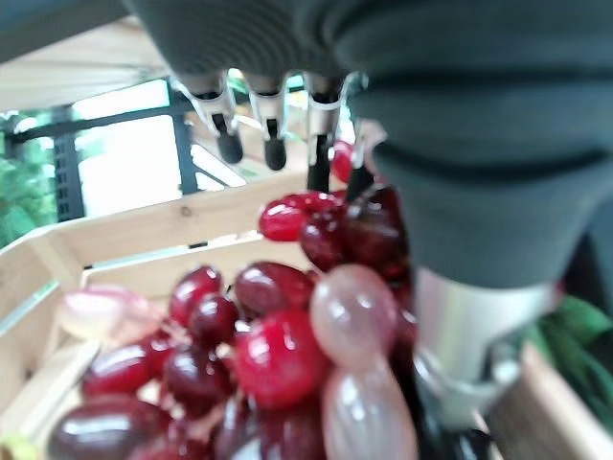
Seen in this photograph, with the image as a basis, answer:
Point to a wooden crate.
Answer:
(116,231)

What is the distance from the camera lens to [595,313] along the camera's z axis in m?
0.140

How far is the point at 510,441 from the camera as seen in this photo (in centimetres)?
10.2

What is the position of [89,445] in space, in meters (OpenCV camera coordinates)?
(-0.069, 0.061, 0.092)

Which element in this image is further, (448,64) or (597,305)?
(597,305)

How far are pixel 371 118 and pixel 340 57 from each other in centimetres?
1.4

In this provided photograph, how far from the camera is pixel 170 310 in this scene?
142mm

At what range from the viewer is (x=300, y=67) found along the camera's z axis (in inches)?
3.26

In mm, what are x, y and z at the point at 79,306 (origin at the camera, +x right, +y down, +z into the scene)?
(-103, 26, 133)

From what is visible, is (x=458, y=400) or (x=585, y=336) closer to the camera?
(x=458, y=400)

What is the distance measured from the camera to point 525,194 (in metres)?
0.053

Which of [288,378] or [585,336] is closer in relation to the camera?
[288,378]

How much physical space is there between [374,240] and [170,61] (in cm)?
8.5

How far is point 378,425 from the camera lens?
0.082 m

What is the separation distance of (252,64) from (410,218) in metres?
0.059

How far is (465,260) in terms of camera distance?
0.065 meters

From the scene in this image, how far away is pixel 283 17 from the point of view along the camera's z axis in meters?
0.063

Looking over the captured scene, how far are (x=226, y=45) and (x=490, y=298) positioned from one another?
3.42 inches
